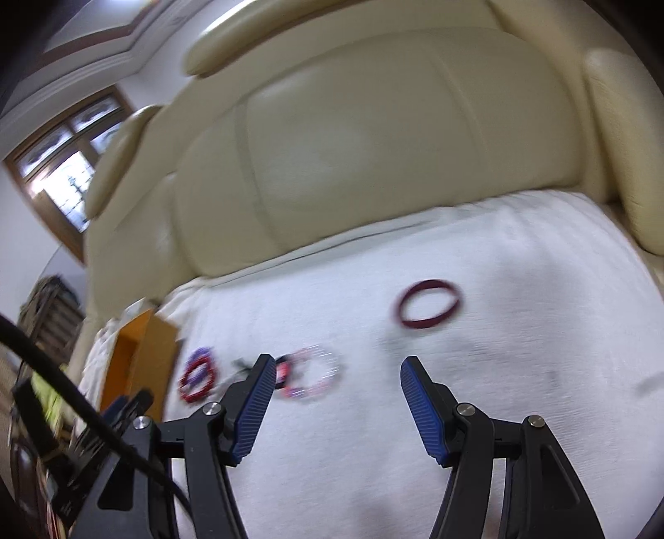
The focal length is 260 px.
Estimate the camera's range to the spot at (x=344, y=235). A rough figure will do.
30 cm
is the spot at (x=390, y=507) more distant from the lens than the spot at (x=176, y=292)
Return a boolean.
False
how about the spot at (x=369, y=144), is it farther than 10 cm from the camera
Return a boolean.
True
